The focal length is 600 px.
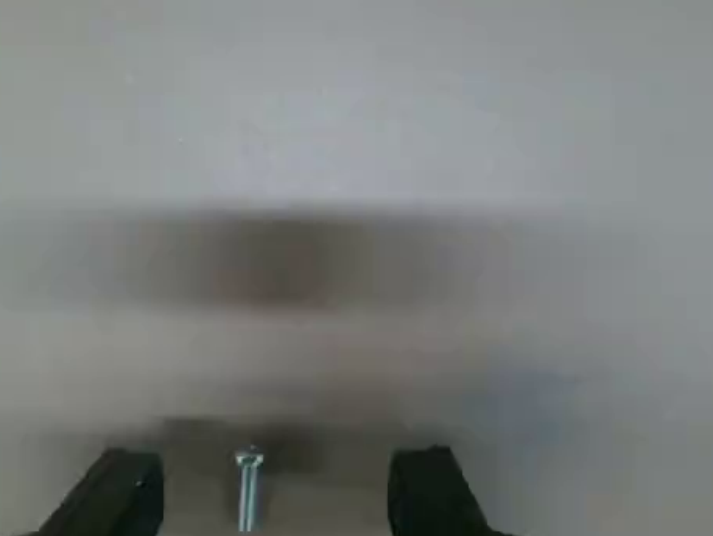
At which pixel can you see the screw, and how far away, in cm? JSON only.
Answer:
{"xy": [248, 488], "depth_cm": 18.8}

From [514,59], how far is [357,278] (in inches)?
3.19

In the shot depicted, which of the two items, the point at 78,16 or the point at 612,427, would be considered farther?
the point at 612,427

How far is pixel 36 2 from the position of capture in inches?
6.85

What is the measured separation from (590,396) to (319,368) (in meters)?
0.087

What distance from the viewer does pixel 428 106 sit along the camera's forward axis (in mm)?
184

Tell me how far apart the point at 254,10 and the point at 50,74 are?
6.5 centimetres

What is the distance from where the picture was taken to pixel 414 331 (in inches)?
7.49

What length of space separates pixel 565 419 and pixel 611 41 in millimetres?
118

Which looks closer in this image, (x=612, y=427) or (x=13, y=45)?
(x=13, y=45)

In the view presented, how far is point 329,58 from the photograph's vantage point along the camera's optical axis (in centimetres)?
18.1

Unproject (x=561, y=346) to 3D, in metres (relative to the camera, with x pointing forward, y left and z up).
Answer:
(0.194, -0.064, -0.025)

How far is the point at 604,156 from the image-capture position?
0.189 meters

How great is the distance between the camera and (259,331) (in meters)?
0.187

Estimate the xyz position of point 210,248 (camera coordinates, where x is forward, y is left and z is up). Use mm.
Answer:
(184, 45, 6)

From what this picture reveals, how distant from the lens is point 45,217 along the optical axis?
0.589 feet

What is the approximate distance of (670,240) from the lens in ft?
0.633
